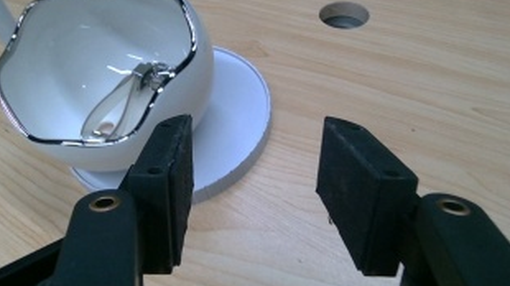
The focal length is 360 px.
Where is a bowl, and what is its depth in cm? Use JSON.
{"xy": [104, 68], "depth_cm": 27.7}
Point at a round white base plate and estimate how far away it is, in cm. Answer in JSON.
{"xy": [232, 130], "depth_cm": 26.5}
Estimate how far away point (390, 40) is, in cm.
33.4
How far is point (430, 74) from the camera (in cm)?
30.0
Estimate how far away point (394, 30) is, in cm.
34.3
